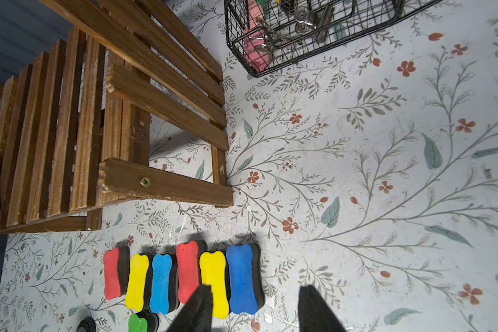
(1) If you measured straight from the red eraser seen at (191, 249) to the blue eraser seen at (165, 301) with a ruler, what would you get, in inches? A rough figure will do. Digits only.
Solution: 3
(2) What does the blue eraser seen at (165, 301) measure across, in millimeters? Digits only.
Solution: 37
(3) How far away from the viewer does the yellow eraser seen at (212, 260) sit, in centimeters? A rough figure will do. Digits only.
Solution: 27
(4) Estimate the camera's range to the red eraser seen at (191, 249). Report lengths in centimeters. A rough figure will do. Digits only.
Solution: 29
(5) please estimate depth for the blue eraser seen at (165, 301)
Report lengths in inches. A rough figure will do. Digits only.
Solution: 11
